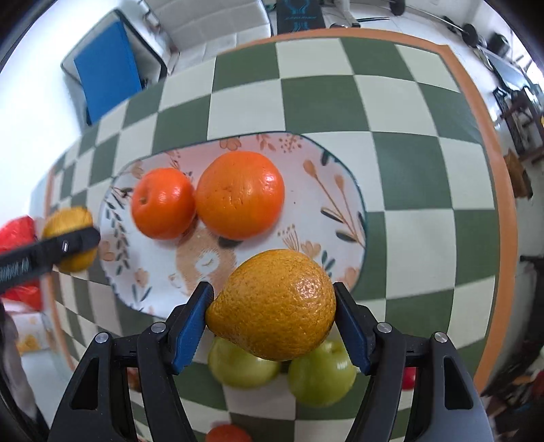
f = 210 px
Question: Turn the image upside down: which of the orange fruit seen at (240, 190) or the apple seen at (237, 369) would now appear lower?
Answer: The orange fruit.

Question: In standard image coordinates, where y grows downward, which of the apple or the orange fruit seen at (240, 190) has the larger y value?
Answer: The apple.

